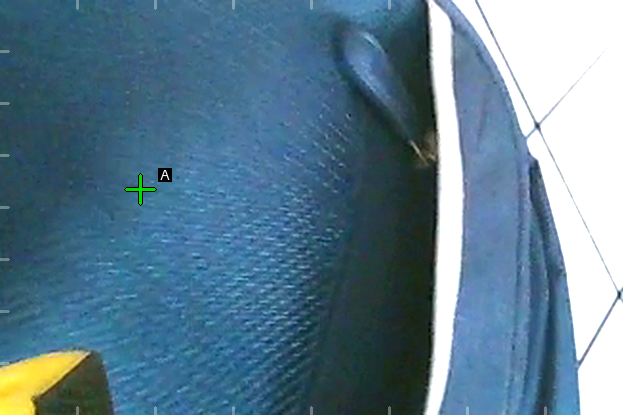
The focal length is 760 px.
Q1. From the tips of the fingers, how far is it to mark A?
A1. ~0.058 m.

